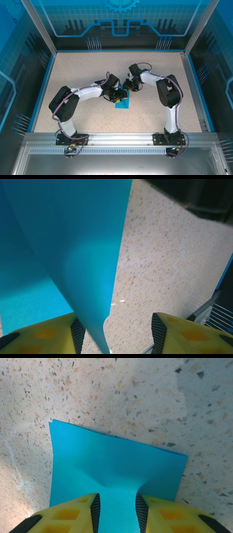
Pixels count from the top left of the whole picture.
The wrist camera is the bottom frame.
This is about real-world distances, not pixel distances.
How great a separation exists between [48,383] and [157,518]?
10.1 centimetres

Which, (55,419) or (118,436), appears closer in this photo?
(118,436)

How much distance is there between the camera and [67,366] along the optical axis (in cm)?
8.2

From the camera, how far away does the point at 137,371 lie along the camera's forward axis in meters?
0.07

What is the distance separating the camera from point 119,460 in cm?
8.8

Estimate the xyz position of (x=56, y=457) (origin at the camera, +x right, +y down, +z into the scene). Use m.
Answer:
(-0.051, 0.009, 0.119)

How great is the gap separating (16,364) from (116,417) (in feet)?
0.29

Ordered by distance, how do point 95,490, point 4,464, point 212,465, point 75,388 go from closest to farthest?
point 212,465
point 75,388
point 95,490
point 4,464

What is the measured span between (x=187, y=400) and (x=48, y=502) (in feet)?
0.55

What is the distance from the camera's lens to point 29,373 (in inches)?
3.88

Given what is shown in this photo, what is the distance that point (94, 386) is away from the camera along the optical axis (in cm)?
7.8

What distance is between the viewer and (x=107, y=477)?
3.86 inches

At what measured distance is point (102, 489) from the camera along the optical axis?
4.10 inches

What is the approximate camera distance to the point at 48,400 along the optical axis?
10.0 centimetres

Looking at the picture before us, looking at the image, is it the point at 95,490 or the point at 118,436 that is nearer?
the point at 118,436

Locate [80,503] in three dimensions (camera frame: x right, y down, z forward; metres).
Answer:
(-0.019, 0.030, 0.075)

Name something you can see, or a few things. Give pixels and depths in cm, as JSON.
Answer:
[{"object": "sheet", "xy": [116, 463], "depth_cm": 9.0}]

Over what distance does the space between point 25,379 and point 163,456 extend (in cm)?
11.0
